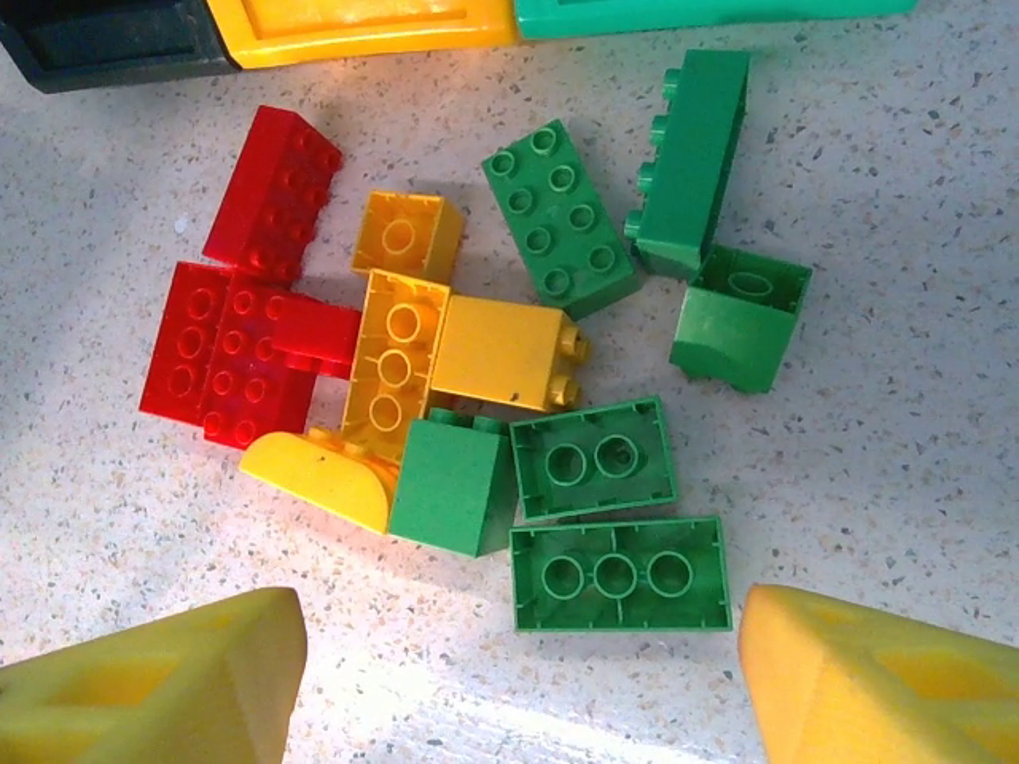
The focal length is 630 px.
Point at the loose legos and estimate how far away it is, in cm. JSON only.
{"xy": [478, 366], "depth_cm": 19.7}
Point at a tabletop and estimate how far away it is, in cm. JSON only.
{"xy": [892, 414], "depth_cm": 18.7}
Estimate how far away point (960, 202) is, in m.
0.190
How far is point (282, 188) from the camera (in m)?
0.241
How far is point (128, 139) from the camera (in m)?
0.308
